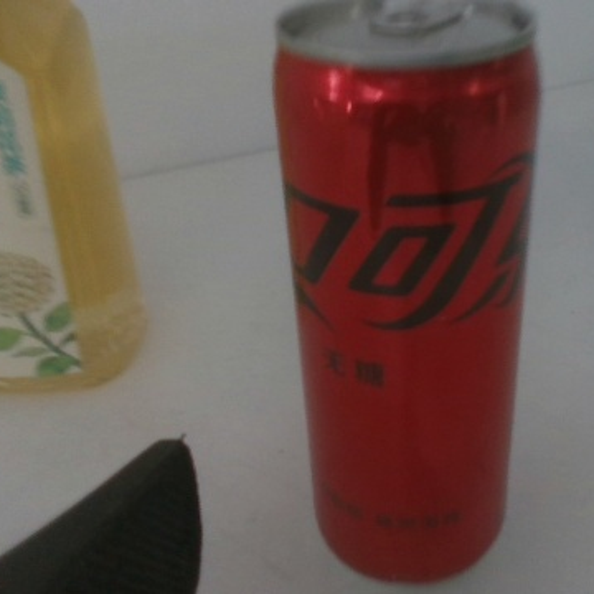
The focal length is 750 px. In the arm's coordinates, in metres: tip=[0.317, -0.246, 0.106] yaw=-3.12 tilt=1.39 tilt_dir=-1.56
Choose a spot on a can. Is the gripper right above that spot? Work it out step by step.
Can: pixel (406, 281)
Spot straight below the gripper: below the picture
Offset right in the picture ~ -0.003 m
Offset up in the picture ~ 0.043 m
Picture right, in the arm's axes = (cos(yaw), sin(yaw)) = (cos(-3.12), sin(-3.12)) = (-1.000, -0.022)
Picture up, in the arm's axes = (-sin(yaw), cos(yaw)) = (0.022, -1.000)
Move = offset right * picture right + offset up * picture up = -0.003 * (-1.000, -0.022) + 0.043 * (0.022, -1.000) = (0.004, -0.043) m
Target = tip + move = (0.317, -0.246) + (0.004, -0.043) = (0.321, -0.289) m
Distance to move = sqrt(0.004**2 + (-0.043)**2) = 0.043 m
Lined up (within 0.02 m)? 0.043 >= 0.02, so no
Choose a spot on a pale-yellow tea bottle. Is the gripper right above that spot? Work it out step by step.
Pale-yellow tea bottle: pixel (10, 190)
Spot straight below the gripper: below the picture
Offset right in the picture ~ -0.120 m
Offset up in the picture ~ 0.128 m
Picture right, in the arm's axes = (cos(yaw), sin(yaw)) = (cos(-3.12), sin(-3.12)) = (-1.000, -0.022)
Picture up, in the arm's axes = (-sin(yaw), cos(yaw)) = (0.022, -1.000)
Move = offset right * picture right + offset up * picture up = -0.120 * (-1.000, -0.022) + 0.128 * (0.022, -1.000) = (0.123, -0.125) m
Target = tip + move = (0.317, -0.246) + (0.123, -0.125) = (0.440, -0.371) m
Distance to move = sqrt(0.123**2 + (-0.125)**2) = 0.175 m
Lined up (within 0.02 m)? 0.175 >= 0.02, so no
